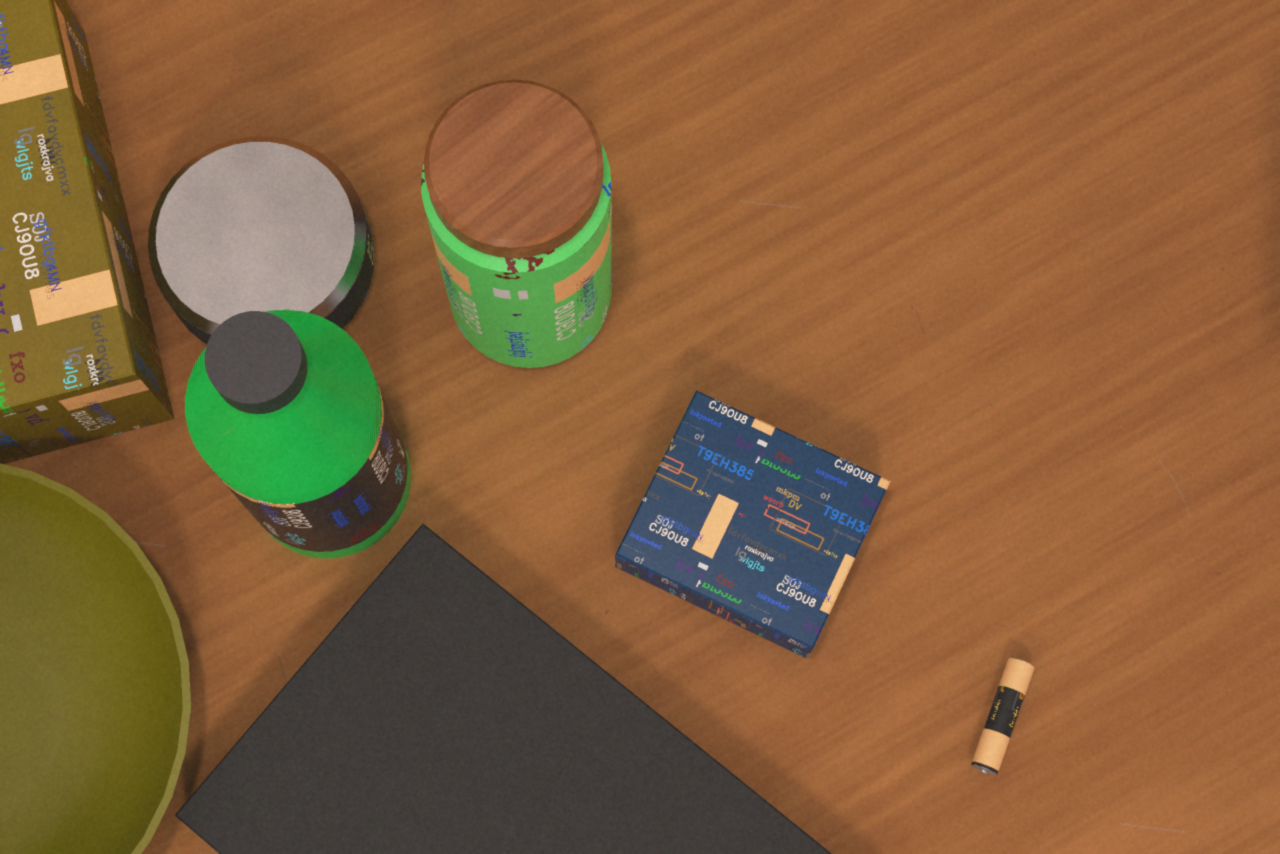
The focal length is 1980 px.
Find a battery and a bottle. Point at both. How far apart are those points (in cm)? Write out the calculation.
Battery: at (1002, 716), depth ~ 75.0 cm
Bottle: at (299, 431), depth ~ 63.8 cm
Difference across the image ~ 27.0 cm
Depth difference = 75.0 - 63.8 = 11.2 cm
Straight-line distance = sqrt(difference across the image**2 + depth difference**2) = sqrt(27.0**2 + 11.2**2) = 29.2 cm
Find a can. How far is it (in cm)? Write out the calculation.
Position in the image: (260, 235)
Edge pixels: (148, 249), (368, 225)
Apparent span = sqrt((368 - 148)**2 + (249 - 225)**2) = 221 px
Real span ~ 8.5 cm
Depth = focal length * real span / apparent span = 1980 * 8.5 / 221 = 76.2 cm
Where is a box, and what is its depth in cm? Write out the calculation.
Position in the image: (751, 524)
Edge pixels: (653, 478), (848, 569)
Apparent span = sqrt((848 - 653)**2 + (569 - 478)**2) = 215 px
Real span ~ 8.2 cm
Depth = focal length * real span / apparent span = 1980 * 8.2 / 215 = 75.5 cm
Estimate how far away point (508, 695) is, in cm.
73.6
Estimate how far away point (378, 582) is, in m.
0.745
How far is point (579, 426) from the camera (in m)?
0.786
